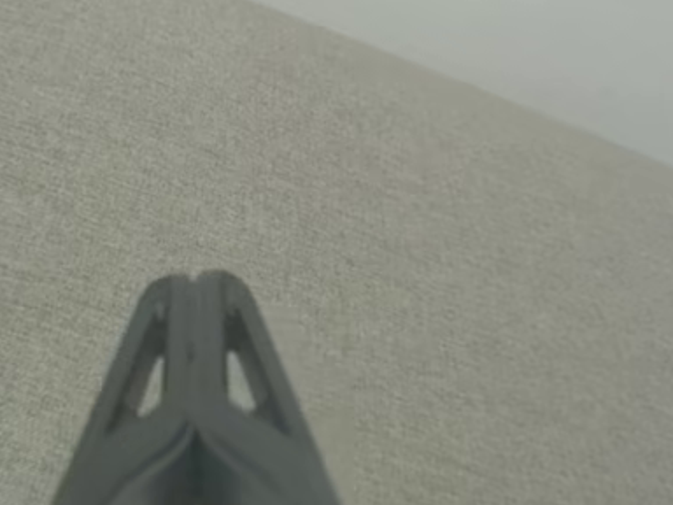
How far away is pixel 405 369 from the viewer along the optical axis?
0.892 feet

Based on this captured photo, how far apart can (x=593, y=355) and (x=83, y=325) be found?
184mm

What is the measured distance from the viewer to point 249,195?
302 millimetres

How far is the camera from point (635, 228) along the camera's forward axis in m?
0.415

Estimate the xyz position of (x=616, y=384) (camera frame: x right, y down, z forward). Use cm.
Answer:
(9.7, 4.6, 31.2)

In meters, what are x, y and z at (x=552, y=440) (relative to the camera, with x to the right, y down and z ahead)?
(0.067, 0.058, 0.277)

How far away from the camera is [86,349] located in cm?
22.4

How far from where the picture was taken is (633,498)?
274 mm

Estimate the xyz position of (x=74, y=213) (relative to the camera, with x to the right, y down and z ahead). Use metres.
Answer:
(-0.081, -0.013, 0.257)

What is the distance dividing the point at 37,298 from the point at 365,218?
0.134 meters

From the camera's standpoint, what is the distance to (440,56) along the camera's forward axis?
674mm

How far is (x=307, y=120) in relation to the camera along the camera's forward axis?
0.364 m

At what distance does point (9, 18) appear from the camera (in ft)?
1.077

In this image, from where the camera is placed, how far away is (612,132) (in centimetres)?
72.1

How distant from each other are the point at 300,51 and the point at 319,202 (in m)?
0.140

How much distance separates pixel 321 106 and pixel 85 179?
139mm

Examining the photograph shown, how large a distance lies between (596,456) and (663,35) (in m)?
0.479
